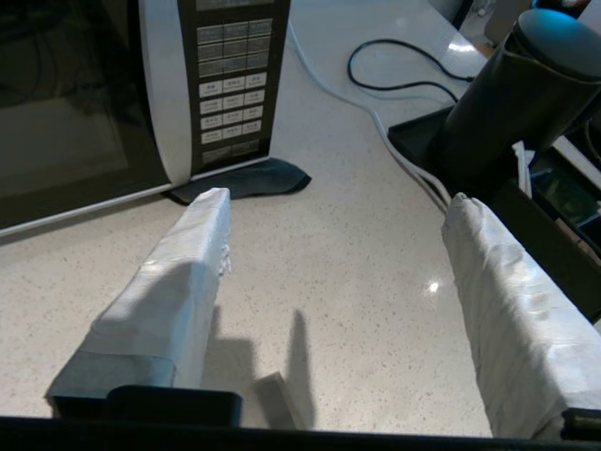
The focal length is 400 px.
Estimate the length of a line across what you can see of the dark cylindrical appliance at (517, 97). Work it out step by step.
Actual size ≈ 11.2 cm
Edges: (484, 67), (559, 135)
Apparent size = √((559 - 484)² + (135 - 67)²) = 101 px
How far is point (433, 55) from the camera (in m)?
0.701
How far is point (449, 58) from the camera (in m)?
0.700
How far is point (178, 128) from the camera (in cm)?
36.0
